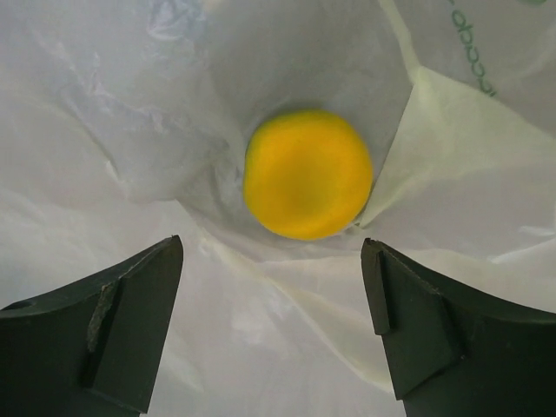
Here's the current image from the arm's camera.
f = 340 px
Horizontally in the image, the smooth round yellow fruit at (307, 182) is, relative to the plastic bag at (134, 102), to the right.
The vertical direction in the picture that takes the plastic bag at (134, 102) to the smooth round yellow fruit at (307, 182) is down.
